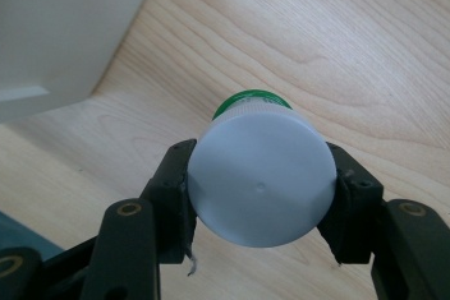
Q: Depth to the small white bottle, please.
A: 81 millimeters
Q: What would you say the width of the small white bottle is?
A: 44 millimeters
